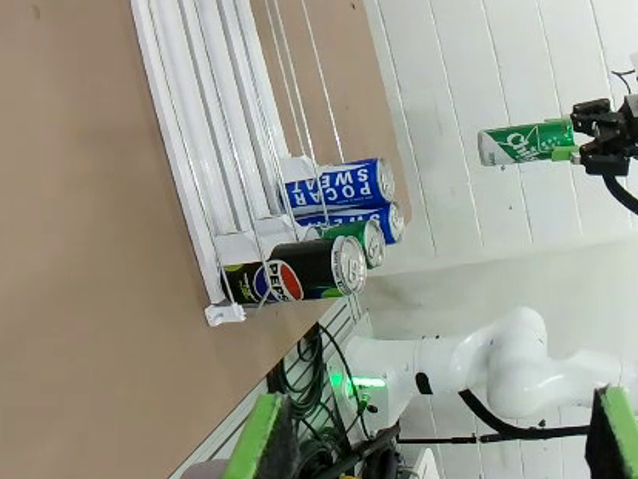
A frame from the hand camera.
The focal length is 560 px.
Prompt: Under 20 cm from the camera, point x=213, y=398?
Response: No

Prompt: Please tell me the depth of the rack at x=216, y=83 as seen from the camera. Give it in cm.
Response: 58.5

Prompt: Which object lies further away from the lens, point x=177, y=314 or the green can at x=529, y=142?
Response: green can at x=529, y=142

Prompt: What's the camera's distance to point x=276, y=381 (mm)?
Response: 866

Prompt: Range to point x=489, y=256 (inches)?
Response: 81.6

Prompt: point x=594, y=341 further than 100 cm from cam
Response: Yes

